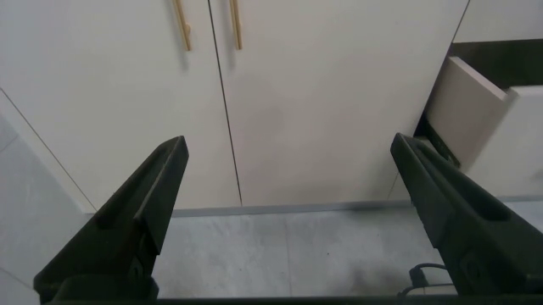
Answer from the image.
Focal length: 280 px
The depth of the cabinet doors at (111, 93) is 50.2 cm.
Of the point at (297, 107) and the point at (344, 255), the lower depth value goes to the point at (297, 107).
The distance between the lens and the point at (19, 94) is 49.0 cm.
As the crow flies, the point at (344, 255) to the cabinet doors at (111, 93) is 68.1 cm.
